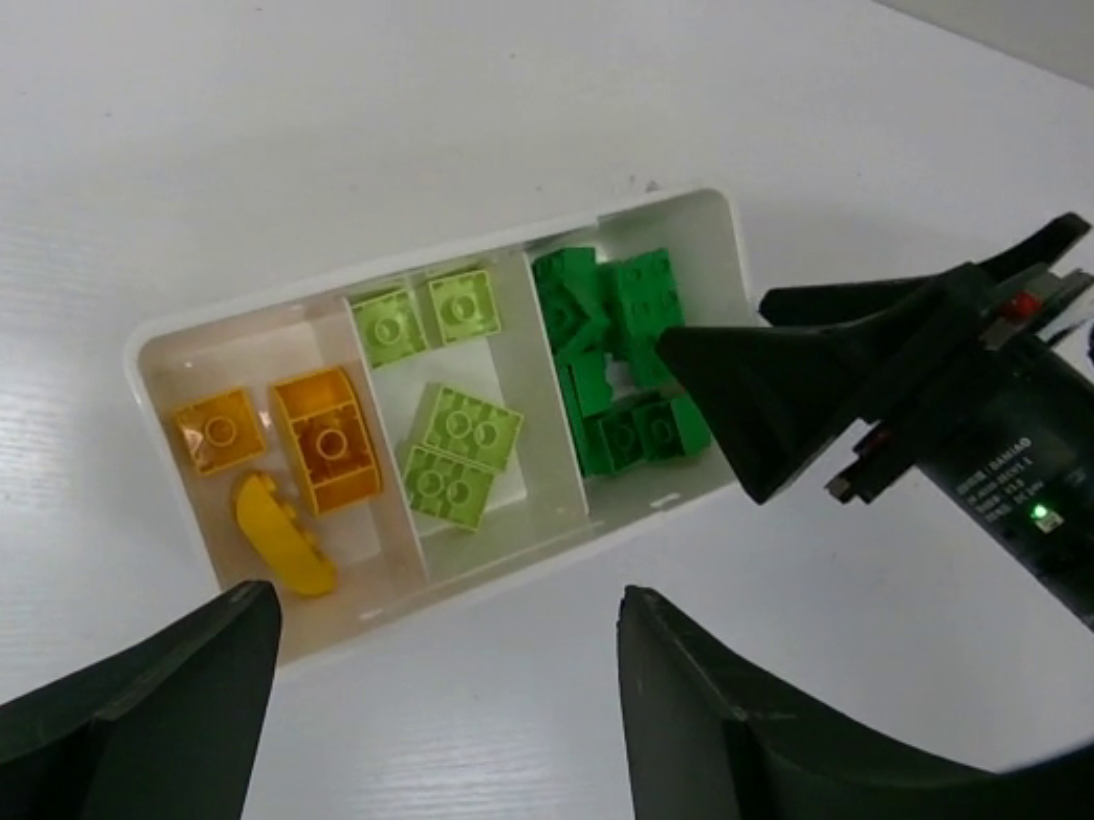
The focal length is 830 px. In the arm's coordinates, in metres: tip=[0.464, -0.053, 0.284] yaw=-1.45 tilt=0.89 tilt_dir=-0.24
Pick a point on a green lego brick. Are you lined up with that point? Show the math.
Green lego brick: pixel (460, 298)
Spot straight below the gripper: (240, 513)
Gap right in the image ~ 0.107 m
Gap up in the image ~ 0.103 m
Image right, in the arm's axes = (cos(yaw), sin(yaw)) = (cos(-1.45), sin(-1.45)) = (0.121, -0.993)
Image up, in the arm's axes = (-sin(yaw), cos(yaw)) = (0.993, 0.121)
Move = gap right * image right + gap up * image up = 0.107 * (0.121, -0.993) + 0.103 * (0.993, 0.121) = (0.115, -0.094) m
New position = tip + move = (0.464, -0.053) + (0.115, -0.094) = (0.579, -0.147) m
Distance to move = sqrt(0.115**2 + (-0.094)**2) = 0.149 m
Lined up (within 0.02 m)? 0.149 >= 0.02, so no
